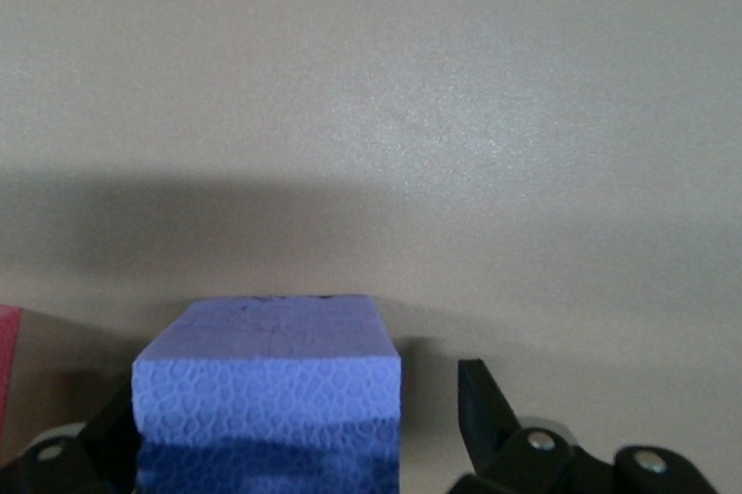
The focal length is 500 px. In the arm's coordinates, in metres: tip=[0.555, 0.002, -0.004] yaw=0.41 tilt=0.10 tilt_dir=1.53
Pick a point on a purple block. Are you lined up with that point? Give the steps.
Purple block: pixel (268, 393)
Going straight down, the gripper lands at: (313, 368)
Gap right in the image ≈ -0.009 m
Gap up in the image ≈ 0.015 m, after correcting for the viewing angle (in raw pixels, the point is below the landing spot)
Image right, in the arm's axes = (cos(yaw), sin(yaw)) = (cos(0.41), sin(0.41)) = (0.917, 0.399)
Image up, in the arm's axes = (-sin(yaw), cos(yaw)) = (-0.399, 0.917)
Move = gap right · image right + gap up · image up = -0.009 · (0.917, 0.399) + 0.015 · (-0.399, 0.917) = (-0.014, 0.010) m
Goal = tip + move = (0.555, 0.002) + (-0.014, 0.010) = (0.541, 0.012) m
Distance to move = √((-0.014)² + 0.010²) = 0.017 m
Lined up (within 0.02 m)? 0.017 < 0.02, so yes
